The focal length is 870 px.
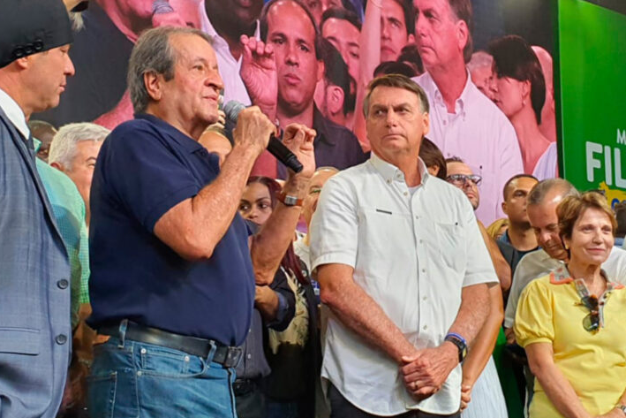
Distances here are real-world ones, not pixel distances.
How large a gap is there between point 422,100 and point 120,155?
1423 millimetres

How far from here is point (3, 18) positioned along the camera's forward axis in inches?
58.8

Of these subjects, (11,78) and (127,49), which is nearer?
(11,78)

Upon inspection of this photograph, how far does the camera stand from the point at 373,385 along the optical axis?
263 cm

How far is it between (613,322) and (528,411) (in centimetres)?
49

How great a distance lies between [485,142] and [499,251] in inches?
83.1

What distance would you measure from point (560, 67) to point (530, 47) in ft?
1.09

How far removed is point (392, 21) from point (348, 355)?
121 inches

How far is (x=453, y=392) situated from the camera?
2702 millimetres

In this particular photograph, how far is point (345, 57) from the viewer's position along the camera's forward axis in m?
4.93

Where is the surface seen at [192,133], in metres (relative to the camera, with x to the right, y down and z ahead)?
(-0.30, -0.18, 2.12)

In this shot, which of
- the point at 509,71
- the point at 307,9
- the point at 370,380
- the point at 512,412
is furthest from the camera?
the point at 509,71

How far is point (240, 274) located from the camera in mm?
1935

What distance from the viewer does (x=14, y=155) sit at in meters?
1.54

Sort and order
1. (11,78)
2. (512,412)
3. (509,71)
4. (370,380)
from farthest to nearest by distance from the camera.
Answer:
(509,71) → (512,412) → (370,380) → (11,78)

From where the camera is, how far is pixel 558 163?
6423mm

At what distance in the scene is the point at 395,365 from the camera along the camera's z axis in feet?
8.70

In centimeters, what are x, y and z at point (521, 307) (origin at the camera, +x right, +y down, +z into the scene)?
(83, 39, 345)

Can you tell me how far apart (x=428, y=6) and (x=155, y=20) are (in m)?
2.20

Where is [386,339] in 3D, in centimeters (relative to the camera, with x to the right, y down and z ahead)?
(22, 39, 261)

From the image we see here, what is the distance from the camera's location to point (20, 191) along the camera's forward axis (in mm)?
1526

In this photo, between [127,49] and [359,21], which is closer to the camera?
[127,49]

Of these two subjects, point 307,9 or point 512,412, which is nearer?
point 512,412
